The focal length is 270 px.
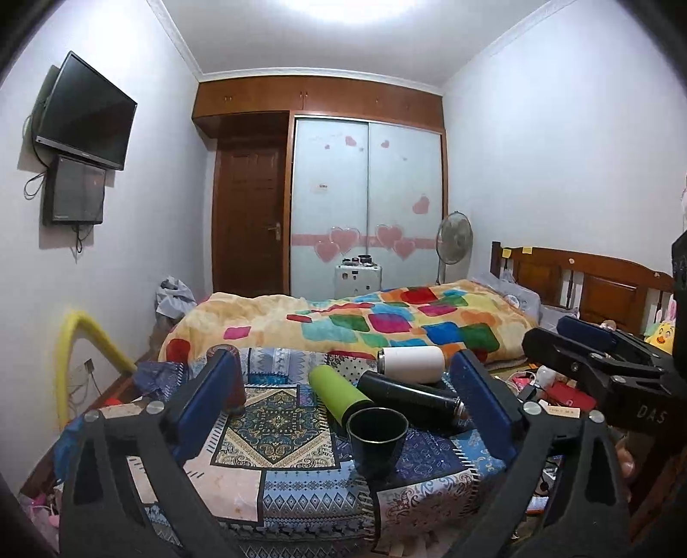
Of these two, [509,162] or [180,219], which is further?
[180,219]

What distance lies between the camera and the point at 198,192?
8.020 feet

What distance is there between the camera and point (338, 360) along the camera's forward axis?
75.1cm

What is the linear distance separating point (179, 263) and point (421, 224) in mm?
2287

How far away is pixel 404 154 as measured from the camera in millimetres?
2297

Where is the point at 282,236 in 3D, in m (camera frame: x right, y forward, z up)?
(-0.539, 2.282, 0.377)

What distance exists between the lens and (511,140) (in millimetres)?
1397

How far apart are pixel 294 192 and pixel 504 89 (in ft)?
6.507

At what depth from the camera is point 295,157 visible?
218.7 centimetres

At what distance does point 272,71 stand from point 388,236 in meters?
2.033

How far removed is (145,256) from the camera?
1.472 metres

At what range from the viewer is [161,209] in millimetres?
1677

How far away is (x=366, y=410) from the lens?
30.8 cm

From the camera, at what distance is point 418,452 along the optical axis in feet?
1.050

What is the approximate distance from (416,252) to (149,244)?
228.5 centimetres

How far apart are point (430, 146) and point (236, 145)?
2140mm

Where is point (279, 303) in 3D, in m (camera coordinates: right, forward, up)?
(-0.291, 1.182, -0.112)

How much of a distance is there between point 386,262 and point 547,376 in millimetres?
1906

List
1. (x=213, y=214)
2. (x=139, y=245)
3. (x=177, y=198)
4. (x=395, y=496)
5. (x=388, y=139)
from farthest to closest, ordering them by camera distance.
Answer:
(x=213, y=214), (x=388, y=139), (x=177, y=198), (x=139, y=245), (x=395, y=496)

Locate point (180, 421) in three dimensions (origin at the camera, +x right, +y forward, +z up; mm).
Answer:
(-50, 61, -44)

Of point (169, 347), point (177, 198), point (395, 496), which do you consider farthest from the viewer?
point (177, 198)

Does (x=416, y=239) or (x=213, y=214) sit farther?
(x=213, y=214)

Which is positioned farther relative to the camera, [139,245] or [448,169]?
[448,169]
